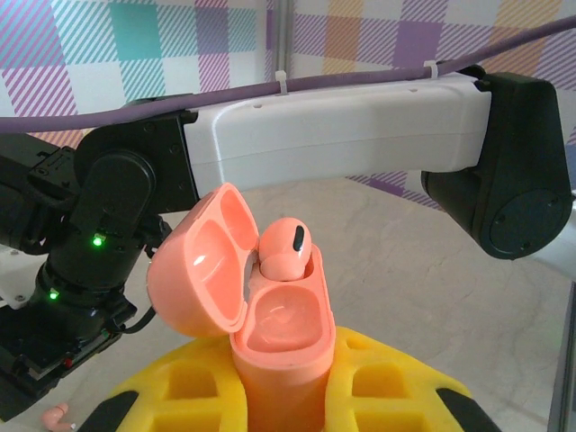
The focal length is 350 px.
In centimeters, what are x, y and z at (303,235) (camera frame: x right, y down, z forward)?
(0.6, 0.5, 9.8)

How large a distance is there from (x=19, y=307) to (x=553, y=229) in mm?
381

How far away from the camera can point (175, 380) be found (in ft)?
0.22

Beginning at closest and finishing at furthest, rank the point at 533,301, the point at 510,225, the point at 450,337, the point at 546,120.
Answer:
1. the point at 546,120
2. the point at 510,225
3. the point at 450,337
4. the point at 533,301

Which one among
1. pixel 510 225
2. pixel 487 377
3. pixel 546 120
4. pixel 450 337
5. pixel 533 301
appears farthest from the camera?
pixel 533 301

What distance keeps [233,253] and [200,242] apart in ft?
0.04

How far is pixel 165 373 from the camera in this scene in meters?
0.07

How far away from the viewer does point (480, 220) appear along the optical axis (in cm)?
22.6

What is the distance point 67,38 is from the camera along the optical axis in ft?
1.77

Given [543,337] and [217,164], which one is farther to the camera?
[543,337]

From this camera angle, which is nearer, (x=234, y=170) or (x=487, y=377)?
(x=234, y=170)

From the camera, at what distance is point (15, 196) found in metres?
0.21

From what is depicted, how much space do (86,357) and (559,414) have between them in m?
0.45

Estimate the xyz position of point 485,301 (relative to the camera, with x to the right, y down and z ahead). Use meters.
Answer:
(0.288, 0.119, 0.498)

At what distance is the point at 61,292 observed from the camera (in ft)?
0.79

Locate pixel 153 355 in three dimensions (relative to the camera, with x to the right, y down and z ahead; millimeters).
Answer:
(-145, 156, 395)

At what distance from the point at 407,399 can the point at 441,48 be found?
0.79 meters

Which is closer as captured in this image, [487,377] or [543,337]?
[487,377]

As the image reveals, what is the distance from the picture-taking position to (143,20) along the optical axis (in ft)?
2.03

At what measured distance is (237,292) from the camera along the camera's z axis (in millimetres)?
75

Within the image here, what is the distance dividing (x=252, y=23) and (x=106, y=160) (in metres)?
0.76

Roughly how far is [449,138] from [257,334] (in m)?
0.19

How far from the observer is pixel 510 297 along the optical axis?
1.668ft
